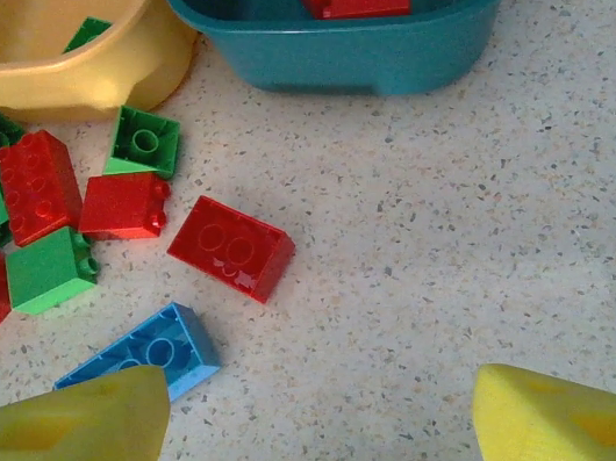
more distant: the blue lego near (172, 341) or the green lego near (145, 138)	The green lego.
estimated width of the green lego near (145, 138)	32 mm.
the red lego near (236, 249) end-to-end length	51 mm.
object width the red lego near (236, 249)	30 mm.
